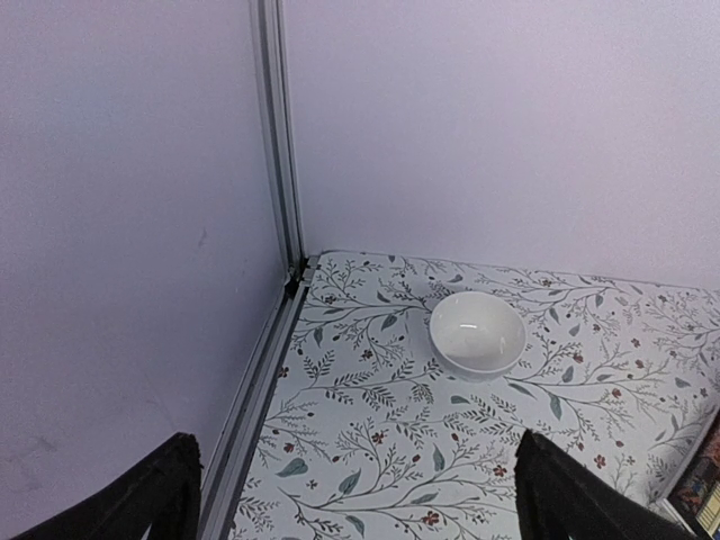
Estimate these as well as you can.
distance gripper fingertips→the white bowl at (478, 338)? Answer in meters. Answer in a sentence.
The straight-line distance between the gripper tips and the white bowl at (478, 338) is 0.39 meters.
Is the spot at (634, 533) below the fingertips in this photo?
Yes.
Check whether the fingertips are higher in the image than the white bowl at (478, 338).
No.
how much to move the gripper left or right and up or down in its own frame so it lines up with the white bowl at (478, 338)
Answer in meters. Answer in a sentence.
Aligning the claw with the white bowl at (478, 338) in the tool frame takes 0.15 meters right and 0.19 meters down.
